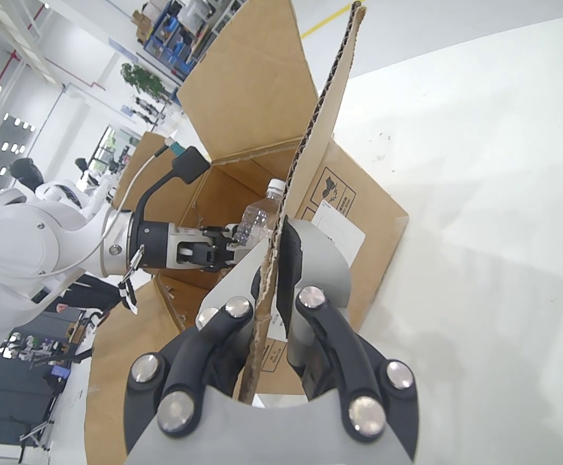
Prompt: Say how much deeper the spot at (172, 34) sits than the spot at (455, 156).
Response: Approximately 3967mm

Prompt: how far away is the spot at (341, 12) from the camera in this shot
Response: Approximately 2120mm

Prompt: camera to the spot at (47, 297) distance pls
Response: Approximately 257mm

Prompt: The spot at (496, 94) to the spot at (338, 284), how far?
Response: Approximately 358mm

Prompt: Relative to the camera, is the spot at (496, 94) nearer than the spot at (338, 284)?
Response: No

Prompt: What is the true 3D distance from the spot at (195, 216) to the spot at (341, 12)?
Response: Approximately 2614mm

